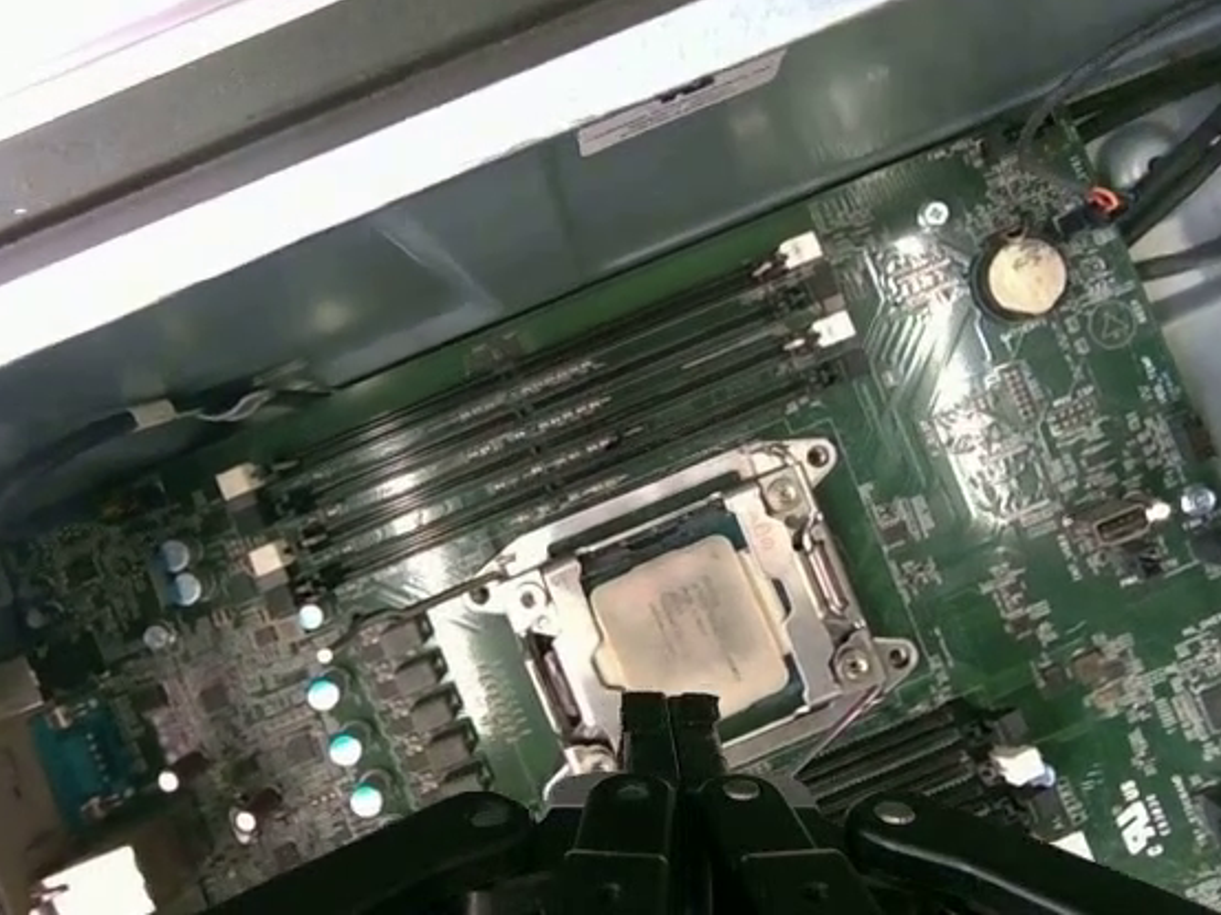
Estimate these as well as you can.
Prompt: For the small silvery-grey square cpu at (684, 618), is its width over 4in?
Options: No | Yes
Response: No

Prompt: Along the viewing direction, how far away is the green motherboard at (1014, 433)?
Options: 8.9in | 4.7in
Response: 8.9in

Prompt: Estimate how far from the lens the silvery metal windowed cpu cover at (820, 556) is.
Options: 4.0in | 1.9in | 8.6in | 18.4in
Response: 8.6in

